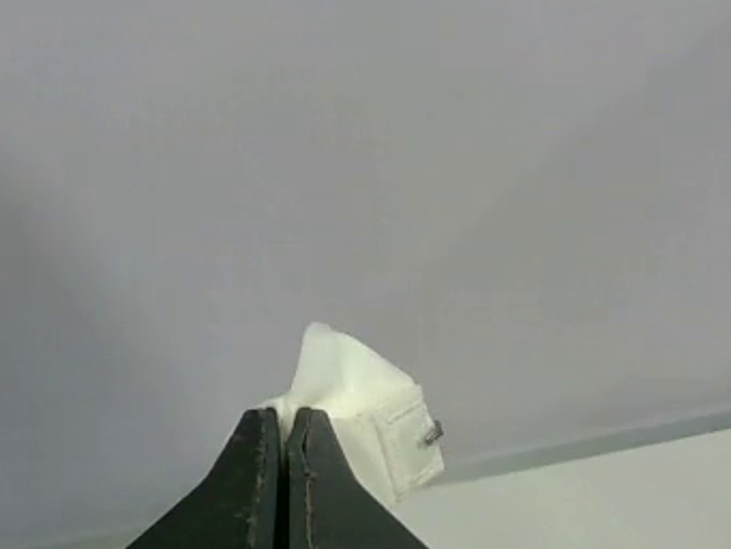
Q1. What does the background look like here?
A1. It's mostly a plain, smooth grey surface, with a paler area at the lower right.

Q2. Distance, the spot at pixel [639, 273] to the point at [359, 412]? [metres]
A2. 0.700 meters.

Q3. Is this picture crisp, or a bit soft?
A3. It's a bit soft, with little fine detail and rather dull lighting.

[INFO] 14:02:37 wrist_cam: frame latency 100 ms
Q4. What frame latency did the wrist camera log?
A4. The log gives a frame latency of 100 ms.

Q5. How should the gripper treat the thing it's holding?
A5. It looks like soft fabric, so keep a steady grip and move it slowly to avoid snagging or tugging it.

